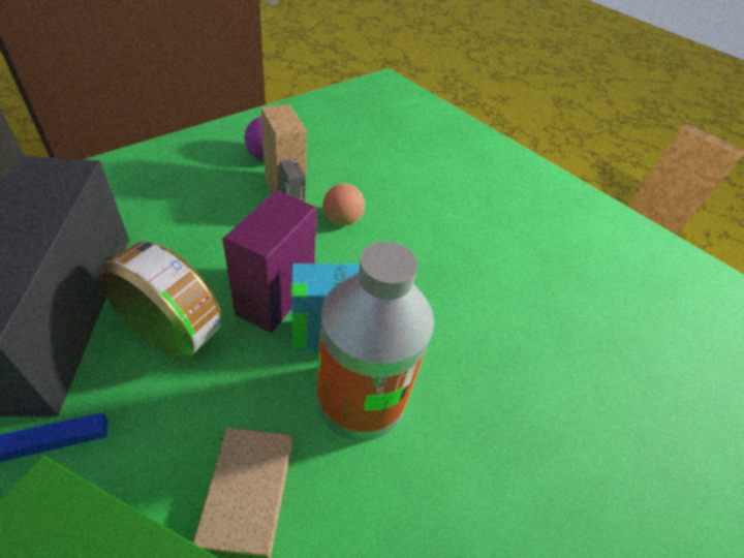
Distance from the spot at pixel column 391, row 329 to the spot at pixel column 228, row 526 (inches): 5.9 inches
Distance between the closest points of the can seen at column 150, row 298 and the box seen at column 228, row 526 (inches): 2.3 inches
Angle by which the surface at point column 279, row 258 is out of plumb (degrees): 0 degrees
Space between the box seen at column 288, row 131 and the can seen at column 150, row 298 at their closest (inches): 6.1 inches
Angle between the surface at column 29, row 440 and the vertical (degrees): 89 degrees
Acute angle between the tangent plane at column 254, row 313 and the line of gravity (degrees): 0 degrees
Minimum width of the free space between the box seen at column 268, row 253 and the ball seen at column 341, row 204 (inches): 2.6 inches
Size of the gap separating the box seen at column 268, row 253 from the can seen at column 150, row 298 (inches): 0.9 inches
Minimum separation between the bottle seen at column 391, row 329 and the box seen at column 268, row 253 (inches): 2.2 inches
